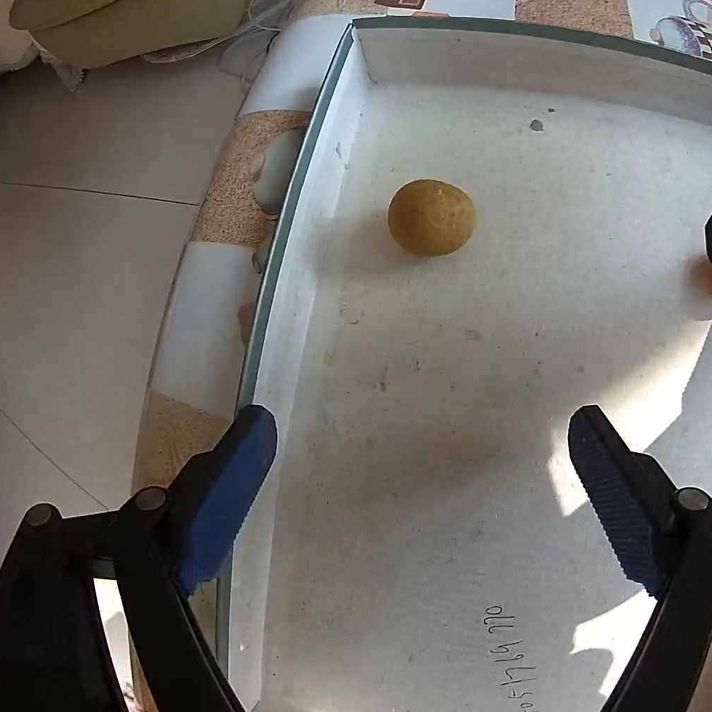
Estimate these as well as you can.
Input: To grasp the brown fruit, what opening width is needed? No need to be exact.
Output: 1 inch
Input: Need depth of the brown fruit from the camera.
(a) 7 inches
(b) 15 inches
(c) 10 inches
(d) 5 inches
Output: d
